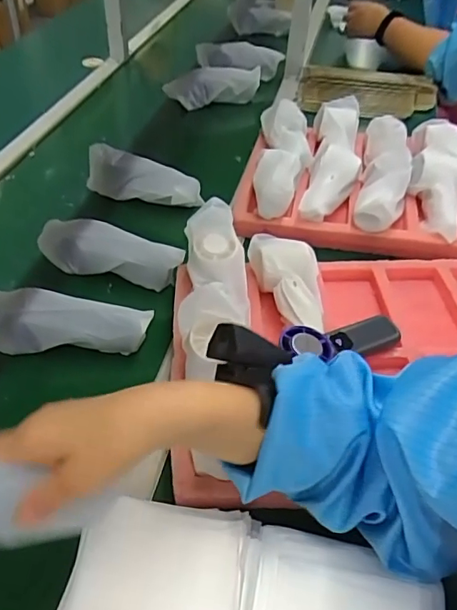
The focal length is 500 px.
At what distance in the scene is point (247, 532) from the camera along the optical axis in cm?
36.6

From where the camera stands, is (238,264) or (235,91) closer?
(238,264)

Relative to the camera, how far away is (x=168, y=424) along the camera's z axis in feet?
1.016

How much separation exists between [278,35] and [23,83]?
2.278 ft

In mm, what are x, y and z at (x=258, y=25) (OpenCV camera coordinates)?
(68, -710, 1454)

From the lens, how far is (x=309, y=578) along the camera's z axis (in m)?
0.349

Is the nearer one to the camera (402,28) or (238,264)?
(238,264)

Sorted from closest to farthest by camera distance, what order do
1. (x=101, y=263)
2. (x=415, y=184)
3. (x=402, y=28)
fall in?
(x=101, y=263) → (x=415, y=184) → (x=402, y=28)

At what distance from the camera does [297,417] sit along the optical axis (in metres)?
0.339

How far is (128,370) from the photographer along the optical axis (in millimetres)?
588

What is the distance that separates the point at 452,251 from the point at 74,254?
1.635 ft

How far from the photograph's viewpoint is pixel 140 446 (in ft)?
0.998

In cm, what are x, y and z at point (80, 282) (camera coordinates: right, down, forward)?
(-20.0, -2.6, 67.2)

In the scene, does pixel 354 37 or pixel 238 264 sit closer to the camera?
pixel 238 264

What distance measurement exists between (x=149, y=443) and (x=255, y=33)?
1415 millimetres

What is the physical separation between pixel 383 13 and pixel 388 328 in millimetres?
1046

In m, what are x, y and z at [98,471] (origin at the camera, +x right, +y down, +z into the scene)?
(-0.081, 0.104, 0.296)

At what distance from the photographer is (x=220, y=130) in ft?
3.740

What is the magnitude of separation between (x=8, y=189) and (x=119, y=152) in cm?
19.2

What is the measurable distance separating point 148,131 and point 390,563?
97.7cm

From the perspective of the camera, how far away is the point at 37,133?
2.818 ft

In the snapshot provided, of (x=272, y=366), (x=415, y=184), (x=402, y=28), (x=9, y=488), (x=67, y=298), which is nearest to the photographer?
(x=9, y=488)

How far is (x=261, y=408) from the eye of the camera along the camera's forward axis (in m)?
0.341
